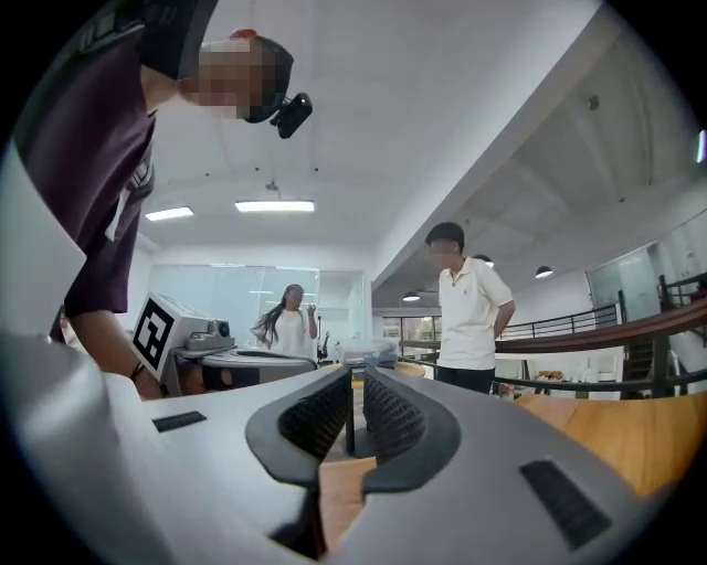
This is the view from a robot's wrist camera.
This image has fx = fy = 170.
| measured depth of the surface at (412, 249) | 220 cm |
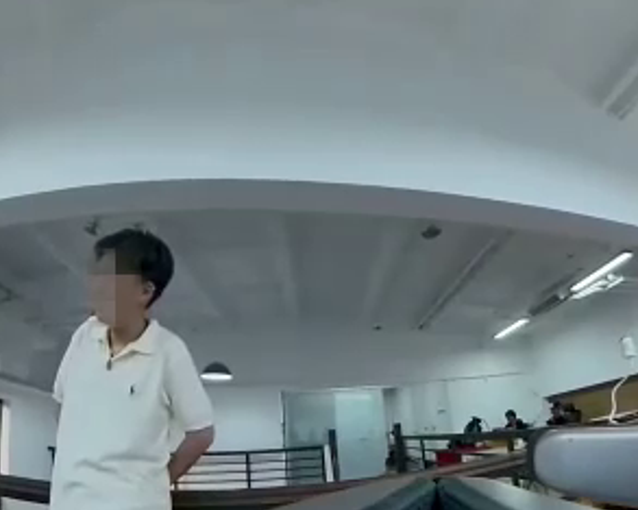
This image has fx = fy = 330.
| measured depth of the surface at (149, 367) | 92 cm |
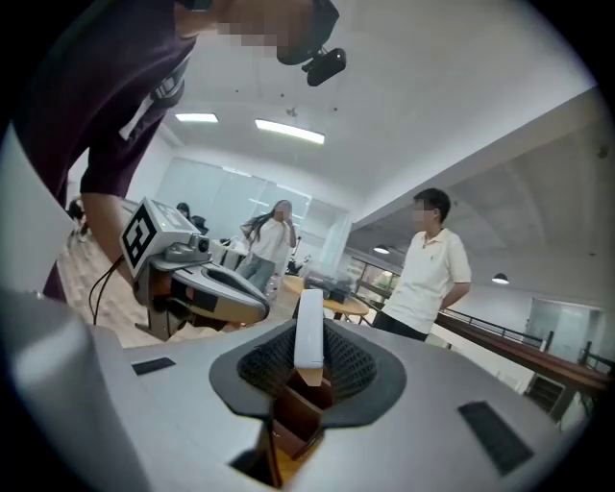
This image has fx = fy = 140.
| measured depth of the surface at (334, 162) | 315 cm |
